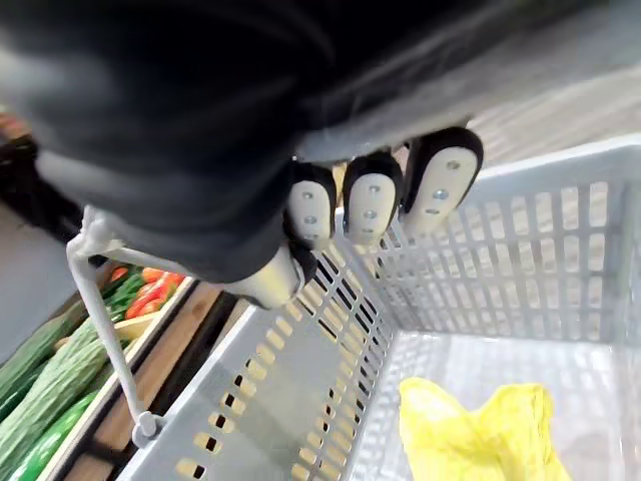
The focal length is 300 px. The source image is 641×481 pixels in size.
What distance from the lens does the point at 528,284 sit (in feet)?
0.83

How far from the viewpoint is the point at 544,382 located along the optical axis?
0.26 m

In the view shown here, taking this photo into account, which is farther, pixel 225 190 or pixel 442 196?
pixel 442 196

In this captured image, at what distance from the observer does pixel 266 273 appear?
8.8cm

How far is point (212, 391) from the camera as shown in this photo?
20.2 cm

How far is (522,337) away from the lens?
0.29 m

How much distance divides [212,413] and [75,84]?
20.8 centimetres

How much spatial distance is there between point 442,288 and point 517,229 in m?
0.09

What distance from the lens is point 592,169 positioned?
0.18 m

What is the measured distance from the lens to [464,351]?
0.31m

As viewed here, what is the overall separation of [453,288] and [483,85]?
27.1 cm

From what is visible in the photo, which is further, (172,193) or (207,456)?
(207,456)

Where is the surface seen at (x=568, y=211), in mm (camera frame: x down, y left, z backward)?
(-27, -170, -199)

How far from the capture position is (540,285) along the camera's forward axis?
0.25 meters

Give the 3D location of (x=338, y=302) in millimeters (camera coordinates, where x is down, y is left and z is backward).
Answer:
(51, -26, -308)

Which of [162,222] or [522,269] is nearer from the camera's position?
[162,222]

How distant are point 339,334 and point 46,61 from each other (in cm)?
29.5

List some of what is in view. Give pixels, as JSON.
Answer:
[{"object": "grey plastic mesh basket", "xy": [301, 402]}]
